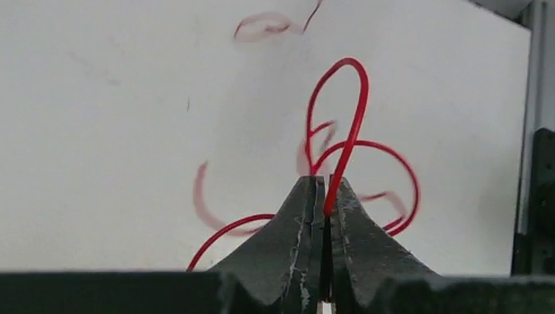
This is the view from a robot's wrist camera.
[request] Length of the straight line joining the spot at (x=218, y=122) and the spot at (x=423, y=202), in mm? Leave out the unit.
[reply] 211
[request] From where this photo was taken, how far away is the spot at (x=423, y=202), in mm? Leave out the unit.
[reply] 473
[request] In this picture, how far from the camera is the spot at (x=0, y=149), in mm? Leave out the unit.
[reply] 417
[request] What's the distance between the spot at (x=494, y=212) and the spot at (x=407, y=75), in mm? Leave out the unit.
[reply] 172
[request] Find the distance between the spot at (x=247, y=56) and the camera. [mm] Leave out the unit.
[reply] 496
[request] So how far away from us is the spot at (x=141, y=17) in this picture, in mm? Leave out the unit.
[reply] 488
